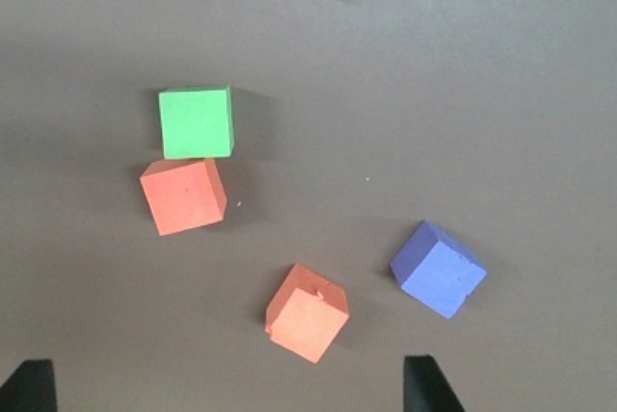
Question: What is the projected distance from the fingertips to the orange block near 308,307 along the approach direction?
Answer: 386 millimetres

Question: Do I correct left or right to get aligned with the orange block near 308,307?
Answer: right

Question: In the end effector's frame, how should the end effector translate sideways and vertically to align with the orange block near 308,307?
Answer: 51 millimetres to the right / 135 millimetres down

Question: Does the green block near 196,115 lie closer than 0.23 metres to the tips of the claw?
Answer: no

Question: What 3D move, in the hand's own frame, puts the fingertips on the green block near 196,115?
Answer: 50 millimetres to the left / 47 millimetres up / 369 millimetres forward

